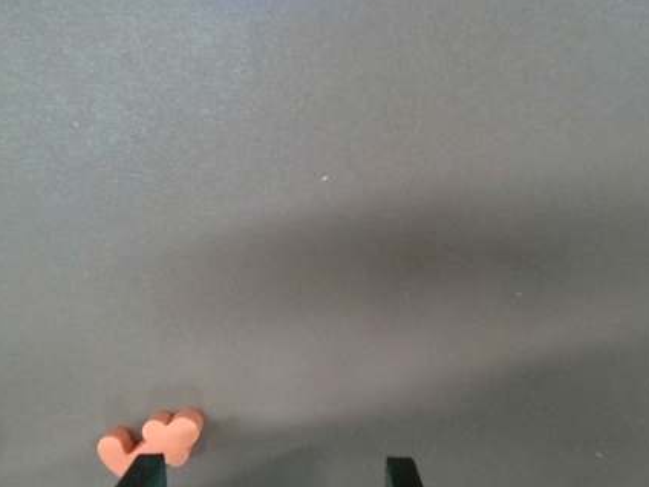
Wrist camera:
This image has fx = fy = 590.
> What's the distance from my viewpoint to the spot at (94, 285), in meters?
around 0.18m
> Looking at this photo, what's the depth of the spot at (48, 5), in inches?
around 7in
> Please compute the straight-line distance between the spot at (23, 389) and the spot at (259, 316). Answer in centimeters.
around 8cm
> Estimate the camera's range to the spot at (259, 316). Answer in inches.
around 7in
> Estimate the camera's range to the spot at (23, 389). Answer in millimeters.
around 181mm
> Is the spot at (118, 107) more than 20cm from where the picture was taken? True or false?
false
